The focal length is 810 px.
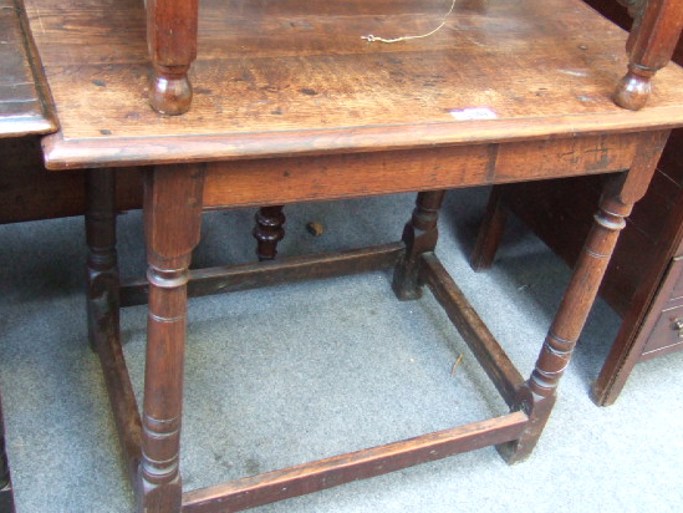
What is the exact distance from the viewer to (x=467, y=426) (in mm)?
1445

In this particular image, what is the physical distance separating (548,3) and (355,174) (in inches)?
24.4

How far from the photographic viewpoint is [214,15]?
1162 mm

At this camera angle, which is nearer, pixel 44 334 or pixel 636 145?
pixel 636 145

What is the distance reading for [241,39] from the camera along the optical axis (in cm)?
110

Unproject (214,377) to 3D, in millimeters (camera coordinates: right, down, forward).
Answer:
(-255, 244, 1636)

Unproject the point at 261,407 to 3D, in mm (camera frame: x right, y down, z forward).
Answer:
(-155, 295, 1586)

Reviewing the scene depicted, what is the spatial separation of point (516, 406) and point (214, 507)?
60cm

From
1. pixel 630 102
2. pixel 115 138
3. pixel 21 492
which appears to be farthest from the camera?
pixel 21 492

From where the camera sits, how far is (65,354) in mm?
1650

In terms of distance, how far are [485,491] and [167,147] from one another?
3.17ft

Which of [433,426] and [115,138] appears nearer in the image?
[115,138]

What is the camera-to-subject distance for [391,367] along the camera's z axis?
1.72 metres

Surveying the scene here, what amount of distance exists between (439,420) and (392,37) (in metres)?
0.79

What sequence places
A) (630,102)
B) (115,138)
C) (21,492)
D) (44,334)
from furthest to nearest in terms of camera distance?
(44,334) → (21,492) → (630,102) → (115,138)

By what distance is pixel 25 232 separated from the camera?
6.51ft

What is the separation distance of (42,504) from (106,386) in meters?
0.27

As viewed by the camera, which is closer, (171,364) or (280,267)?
(171,364)

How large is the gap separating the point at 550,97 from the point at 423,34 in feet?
0.79

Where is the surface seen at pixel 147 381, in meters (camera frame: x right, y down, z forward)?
(-0.26, 0.17, 1.11)

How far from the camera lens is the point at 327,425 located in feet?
5.15

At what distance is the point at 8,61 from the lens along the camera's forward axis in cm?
98

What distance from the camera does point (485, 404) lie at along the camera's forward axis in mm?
1672
